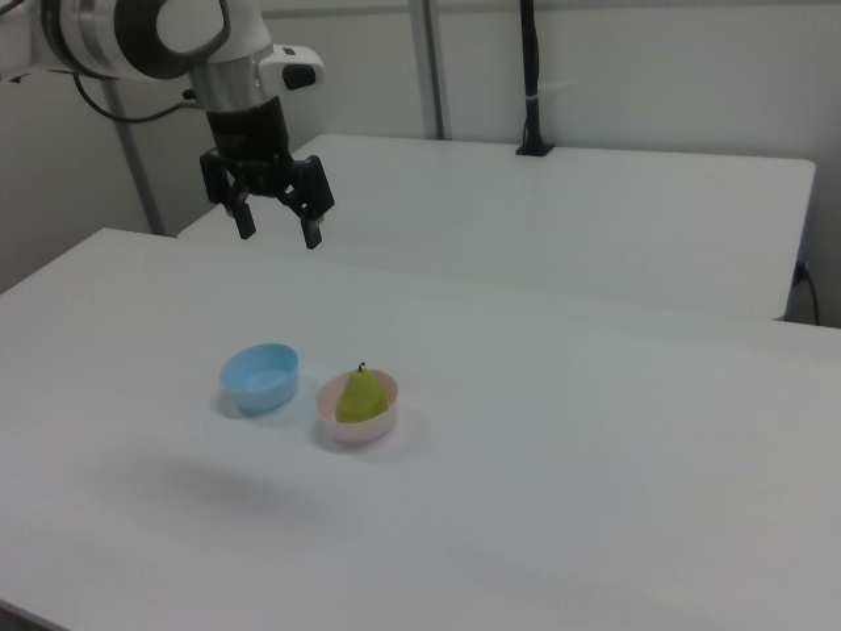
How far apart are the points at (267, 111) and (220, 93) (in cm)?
5.1
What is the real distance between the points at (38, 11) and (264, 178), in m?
0.251
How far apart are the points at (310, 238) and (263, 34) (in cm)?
21.6
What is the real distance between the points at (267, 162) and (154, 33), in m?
0.200
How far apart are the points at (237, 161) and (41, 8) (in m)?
0.216
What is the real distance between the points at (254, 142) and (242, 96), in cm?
5.0
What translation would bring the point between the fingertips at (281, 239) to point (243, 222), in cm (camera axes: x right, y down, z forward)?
-4.4, -2.0, 0.4
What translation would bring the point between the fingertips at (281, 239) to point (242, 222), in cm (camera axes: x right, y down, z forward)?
-4.5, -2.0, 0.2
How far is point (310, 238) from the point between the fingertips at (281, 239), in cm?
5.1
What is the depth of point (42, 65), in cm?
71.0
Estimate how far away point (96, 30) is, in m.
0.656
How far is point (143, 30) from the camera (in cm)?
64.8
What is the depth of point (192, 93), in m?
0.788
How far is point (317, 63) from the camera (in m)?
0.785
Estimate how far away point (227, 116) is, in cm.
80.6
